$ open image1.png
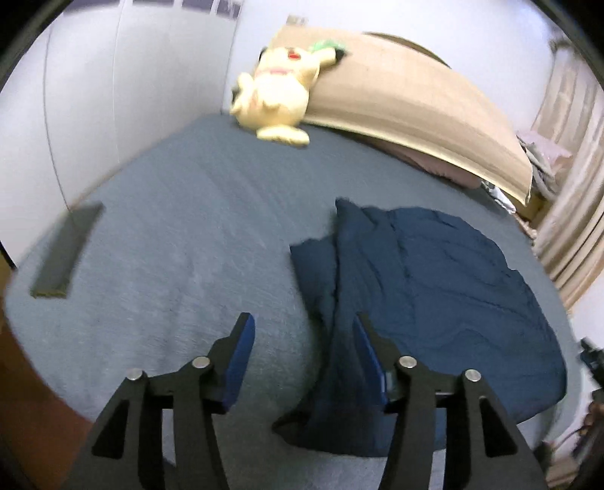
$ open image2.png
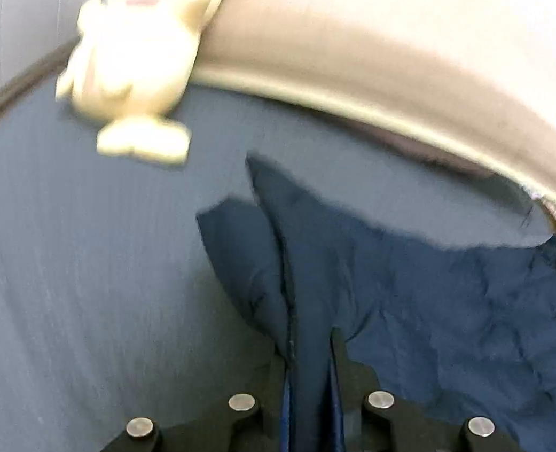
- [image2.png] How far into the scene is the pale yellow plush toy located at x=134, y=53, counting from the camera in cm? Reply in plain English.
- Around 34.5 cm.
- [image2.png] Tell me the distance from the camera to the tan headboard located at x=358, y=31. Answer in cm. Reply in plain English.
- 48.7 cm from the camera.
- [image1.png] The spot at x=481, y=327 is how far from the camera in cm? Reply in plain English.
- Looks like 19.0 cm.
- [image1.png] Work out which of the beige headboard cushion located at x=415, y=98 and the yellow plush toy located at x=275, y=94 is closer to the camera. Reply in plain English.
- The yellow plush toy, it seems.
